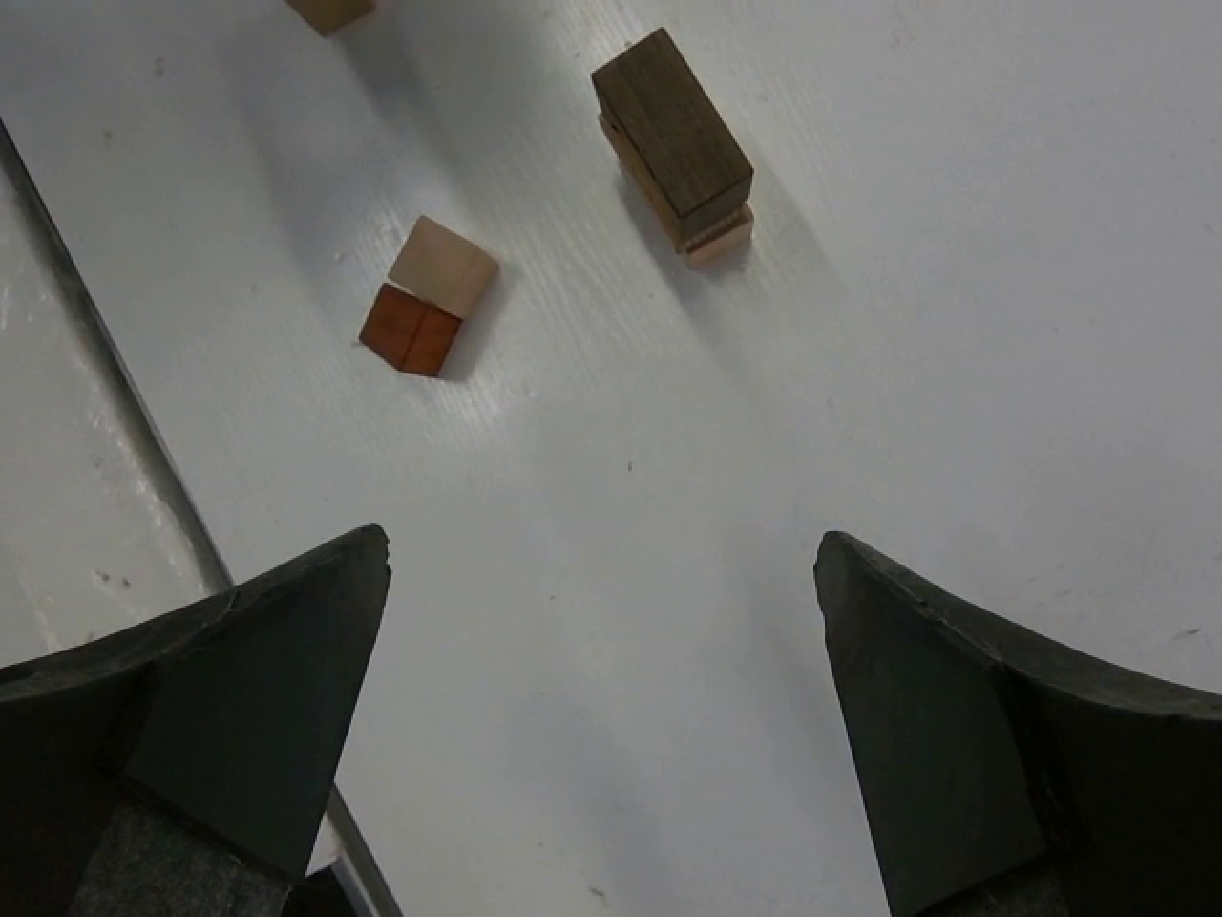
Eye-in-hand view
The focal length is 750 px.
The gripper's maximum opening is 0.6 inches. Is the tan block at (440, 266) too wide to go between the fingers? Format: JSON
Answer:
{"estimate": true}
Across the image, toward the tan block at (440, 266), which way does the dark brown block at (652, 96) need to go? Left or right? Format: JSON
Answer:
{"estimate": "left"}
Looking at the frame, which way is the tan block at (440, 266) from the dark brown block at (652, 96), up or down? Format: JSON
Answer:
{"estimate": "down"}
